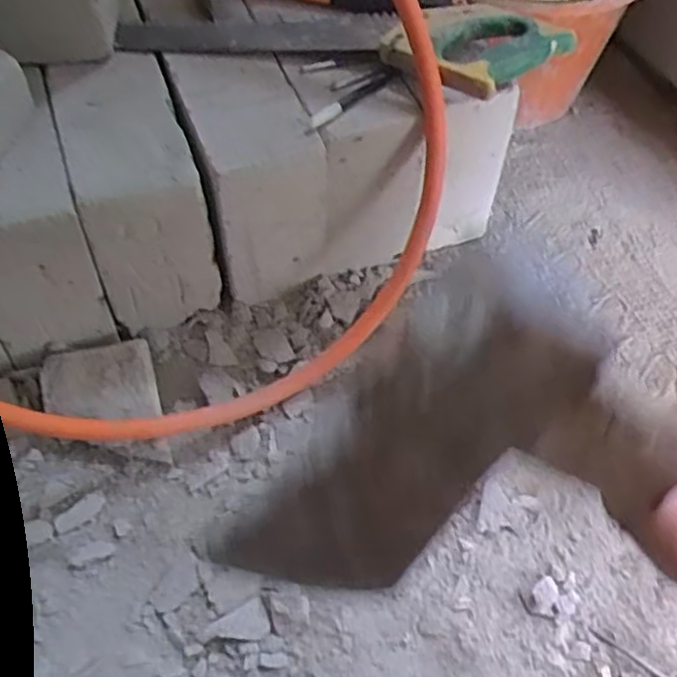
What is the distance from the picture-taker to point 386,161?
65.1 cm

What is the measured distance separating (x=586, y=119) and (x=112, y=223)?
688 millimetres

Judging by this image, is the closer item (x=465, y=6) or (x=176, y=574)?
(x=176, y=574)

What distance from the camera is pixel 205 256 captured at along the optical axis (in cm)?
65.9

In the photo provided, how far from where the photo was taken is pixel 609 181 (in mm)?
890

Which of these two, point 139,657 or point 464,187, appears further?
point 464,187

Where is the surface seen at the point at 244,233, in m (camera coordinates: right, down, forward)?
(-0.087, -0.097, 0.647)

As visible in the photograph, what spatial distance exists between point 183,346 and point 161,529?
187 millimetres

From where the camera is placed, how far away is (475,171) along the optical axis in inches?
28.54

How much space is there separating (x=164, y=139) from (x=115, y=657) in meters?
0.428

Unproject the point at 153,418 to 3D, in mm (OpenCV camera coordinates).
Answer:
(-167, 72, 634)

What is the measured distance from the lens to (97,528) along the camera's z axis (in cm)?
60.8

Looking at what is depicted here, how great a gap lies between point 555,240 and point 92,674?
2.106 feet

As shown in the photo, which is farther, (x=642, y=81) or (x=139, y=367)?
(x=642, y=81)

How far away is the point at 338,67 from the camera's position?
0.660 meters

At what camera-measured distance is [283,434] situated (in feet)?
2.133

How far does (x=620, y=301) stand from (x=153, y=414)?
1.664ft

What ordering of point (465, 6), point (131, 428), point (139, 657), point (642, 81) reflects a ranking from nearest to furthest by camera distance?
1. point (139, 657)
2. point (131, 428)
3. point (465, 6)
4. point (642, 81)

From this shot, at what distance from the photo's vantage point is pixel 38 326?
0.649 metres

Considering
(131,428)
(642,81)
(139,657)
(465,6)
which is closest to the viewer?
(139,657)

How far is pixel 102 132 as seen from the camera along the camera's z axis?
0.611 metres

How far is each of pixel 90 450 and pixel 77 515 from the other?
59 mm

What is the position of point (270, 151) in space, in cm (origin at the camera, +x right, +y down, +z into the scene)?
(-5.9, -16.1, 60.4)
